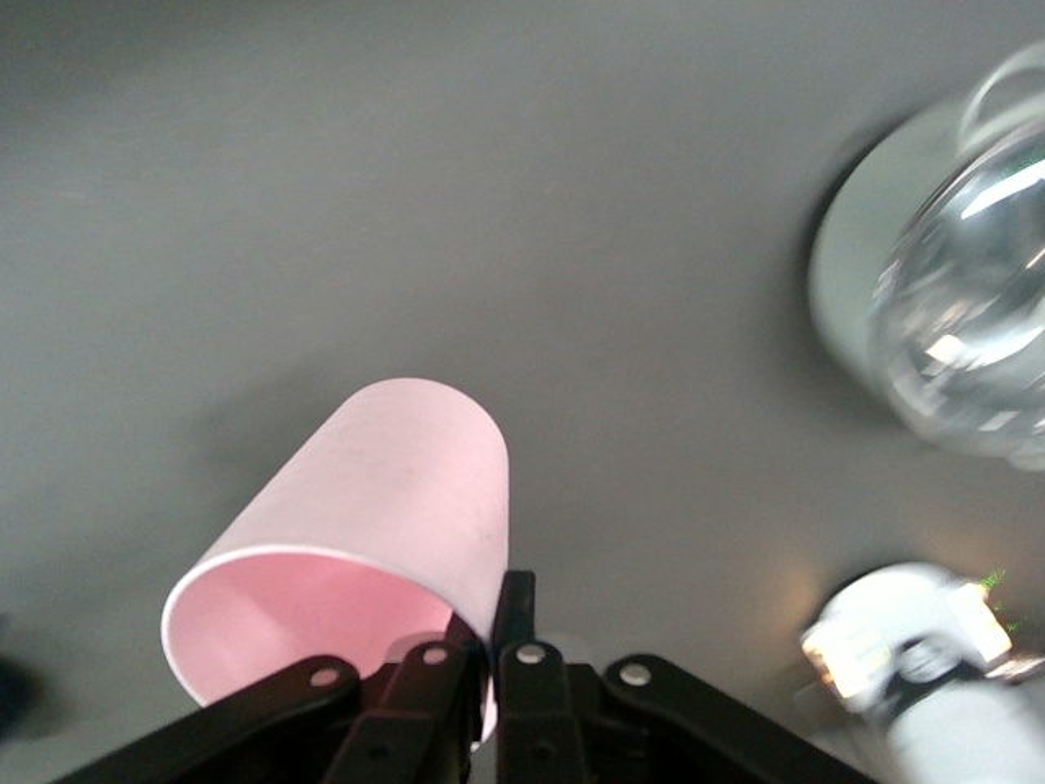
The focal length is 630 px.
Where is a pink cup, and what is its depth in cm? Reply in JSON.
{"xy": [376, 538], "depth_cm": 12.5}
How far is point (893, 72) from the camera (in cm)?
47.4
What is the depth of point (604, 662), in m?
0.777
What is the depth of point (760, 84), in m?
0.479
